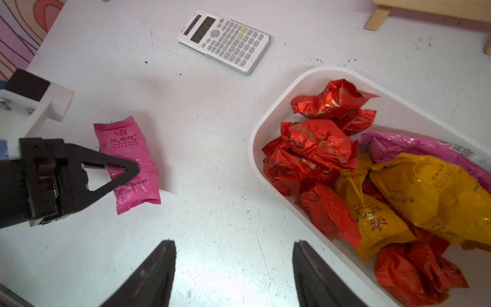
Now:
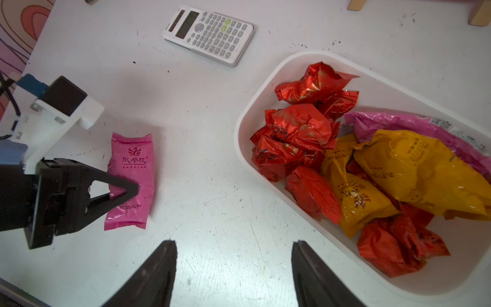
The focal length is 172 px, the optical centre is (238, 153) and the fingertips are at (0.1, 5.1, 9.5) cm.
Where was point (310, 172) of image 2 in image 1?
[327, 190]
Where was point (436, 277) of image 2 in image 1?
out of view
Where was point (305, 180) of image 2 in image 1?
[324, 199]
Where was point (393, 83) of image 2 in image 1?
[412, 106]
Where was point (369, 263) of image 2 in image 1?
[386, 291]
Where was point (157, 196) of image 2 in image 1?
[161, 200]
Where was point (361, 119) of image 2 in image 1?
[379, 139]
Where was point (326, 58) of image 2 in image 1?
[346, 75]
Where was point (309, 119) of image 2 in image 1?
[328, 135]
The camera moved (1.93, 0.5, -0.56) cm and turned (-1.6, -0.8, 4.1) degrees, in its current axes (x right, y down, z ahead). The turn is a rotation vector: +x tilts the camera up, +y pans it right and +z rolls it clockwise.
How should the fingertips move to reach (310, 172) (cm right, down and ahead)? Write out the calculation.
In image 1: (327, 190)
Lens distortion: small
Without the rotation = (327, 190) rotated by (1.6, 0.8, -4.1) degrees = (332, 179)
Parallax in x = 332 - 310 = 22 px
Pixels from centre = 332 - 238 = 94 px
Depth = (focal length * move right - pixels from centre * move ahead) / parallax = (172 * 1.93 - 94 * (-0.56)) / 22 = (331.96 - (-52.64)) / 22 = 384.6 / 22 = 17.5 cm
Right of the camera = (x - centre x) * depth / focal length = (310 - 238) * 17.5 / 172 = 7.3 cm
Down from the camera = (y - centre y) * depth / focal length = (172 - 153) * 17.5 / 172 = 1.9 cm
From the fingertips = (right, down, depth) - fingertips = (7.3, 1.9, 17.5) - (0.1, 5.1, 9.5) = (7.2, -3.2, 8.0) cm
Between the fingers? no
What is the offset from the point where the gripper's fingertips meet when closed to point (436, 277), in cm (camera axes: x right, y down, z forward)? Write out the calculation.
In image 1: out of view, so can't triangulate
Depth ≈ 15.5 cm
Right of the camera ≈ 17.9 cm
Down from the camera ≈ 10.4 cm
From the fingertips = (right, down, depth) - fingertips = (17.9, 10.4, 15.5) - (0.1, 5.1, 9.5) = (17.8, 5.3, 6.0) cm
Between the fingers? no
